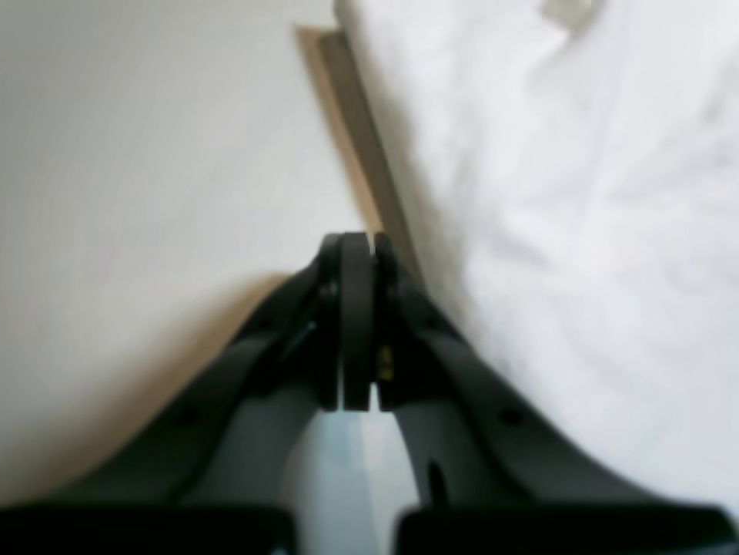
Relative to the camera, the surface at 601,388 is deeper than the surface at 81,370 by 3.8cm.
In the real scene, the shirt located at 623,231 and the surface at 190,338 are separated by 18.1cm, point to point.
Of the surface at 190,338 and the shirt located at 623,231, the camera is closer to the surface at 190,338.
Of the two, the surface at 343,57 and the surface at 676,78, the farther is the surface at 676,78.
